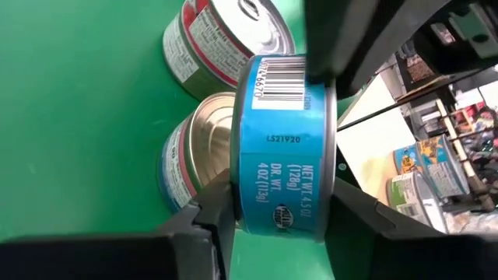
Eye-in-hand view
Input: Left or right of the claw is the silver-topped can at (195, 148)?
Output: left
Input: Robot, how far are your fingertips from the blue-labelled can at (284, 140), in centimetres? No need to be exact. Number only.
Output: 3
